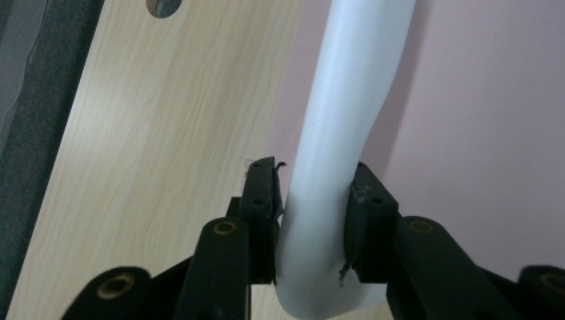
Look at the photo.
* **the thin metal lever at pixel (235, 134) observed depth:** Not in the image.
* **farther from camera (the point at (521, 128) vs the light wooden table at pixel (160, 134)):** The light wooden table at pixel (160, 134).
